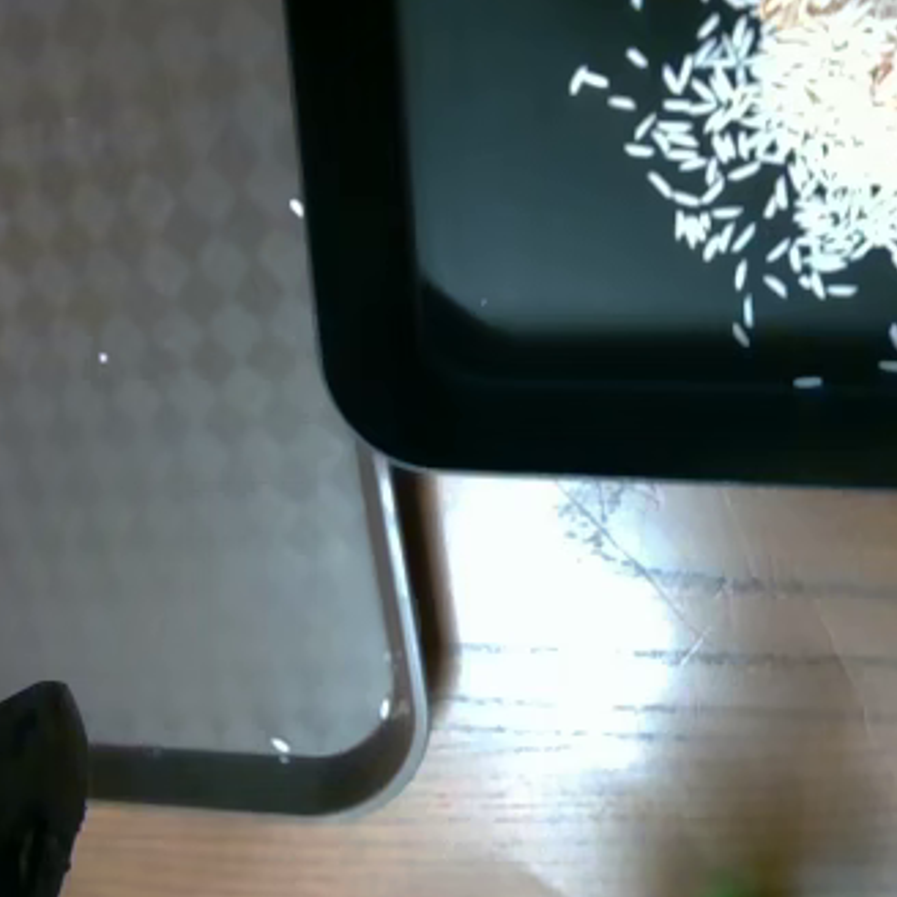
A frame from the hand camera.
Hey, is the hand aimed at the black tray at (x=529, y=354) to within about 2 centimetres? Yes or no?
Yes
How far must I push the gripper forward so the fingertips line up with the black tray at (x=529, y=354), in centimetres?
14.1
